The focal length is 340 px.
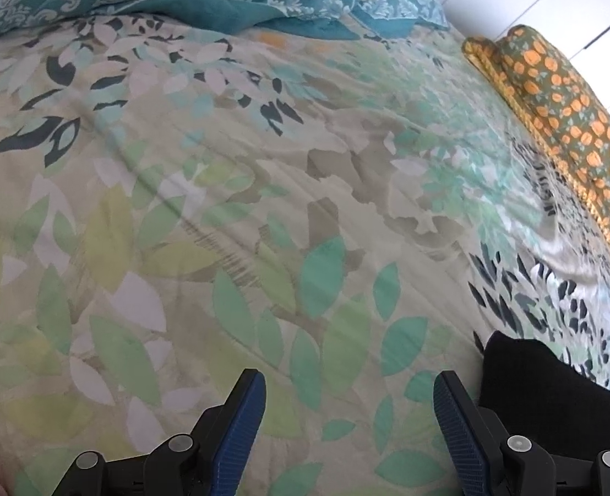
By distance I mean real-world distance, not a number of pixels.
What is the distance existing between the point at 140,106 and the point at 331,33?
374 millimetres

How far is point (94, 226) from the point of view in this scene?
0.554 feet

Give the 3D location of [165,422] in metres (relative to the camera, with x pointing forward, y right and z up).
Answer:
(0.135, -0.068, -0.079)

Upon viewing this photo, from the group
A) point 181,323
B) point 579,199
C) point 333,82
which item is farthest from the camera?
point 579,199

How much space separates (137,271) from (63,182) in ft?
0.267

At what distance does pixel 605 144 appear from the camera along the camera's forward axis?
0.686 meters

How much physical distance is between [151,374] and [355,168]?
24.8 cm

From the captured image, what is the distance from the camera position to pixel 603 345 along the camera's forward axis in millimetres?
419

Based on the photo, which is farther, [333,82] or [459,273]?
[333,82]

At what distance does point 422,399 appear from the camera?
0.205 meters

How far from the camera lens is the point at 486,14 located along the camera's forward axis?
4.889ft

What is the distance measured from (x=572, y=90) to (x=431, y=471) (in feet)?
3.458

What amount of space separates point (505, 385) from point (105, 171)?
1.059 feet

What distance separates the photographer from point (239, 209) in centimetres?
22.2

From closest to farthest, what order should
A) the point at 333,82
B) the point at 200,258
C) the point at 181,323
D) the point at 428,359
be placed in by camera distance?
the point at 181,323
the point at 200,258
the point at 428,359
the point at 333,82

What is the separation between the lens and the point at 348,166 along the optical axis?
310 millimetres

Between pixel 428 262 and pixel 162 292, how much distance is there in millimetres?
224

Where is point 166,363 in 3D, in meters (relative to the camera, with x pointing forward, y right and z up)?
(0.152, -0.070, -0.055)

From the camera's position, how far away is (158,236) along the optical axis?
18.6cm

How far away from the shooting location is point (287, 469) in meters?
0.145

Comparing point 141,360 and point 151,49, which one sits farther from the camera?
point 151,49

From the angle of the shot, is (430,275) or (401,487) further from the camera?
(430,275)

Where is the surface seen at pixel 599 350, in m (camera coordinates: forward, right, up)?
(0.403, 0.508, -0.164)
